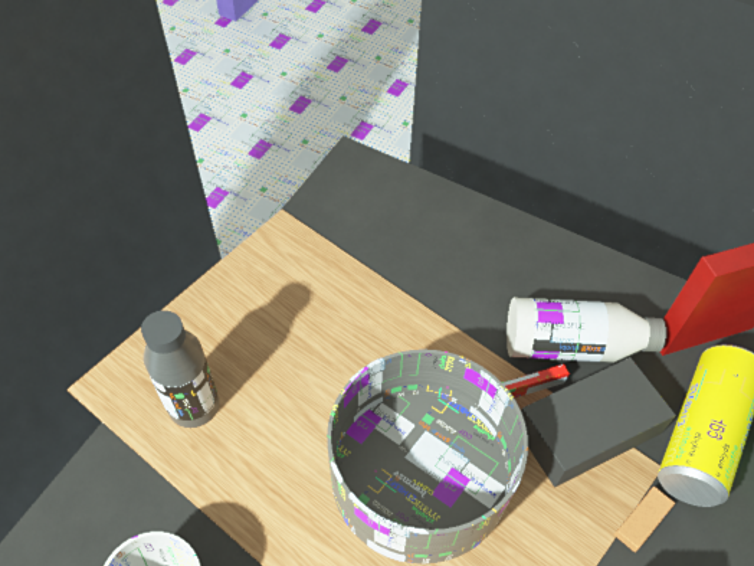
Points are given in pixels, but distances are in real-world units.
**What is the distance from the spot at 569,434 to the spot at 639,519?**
~0.09 meters

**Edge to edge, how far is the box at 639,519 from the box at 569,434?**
~0.04 meters

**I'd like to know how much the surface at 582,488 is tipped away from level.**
~0°

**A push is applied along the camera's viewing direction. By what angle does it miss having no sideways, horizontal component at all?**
~36°

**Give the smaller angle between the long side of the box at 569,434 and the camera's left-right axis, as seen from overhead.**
~27°

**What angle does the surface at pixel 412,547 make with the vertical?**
~1°

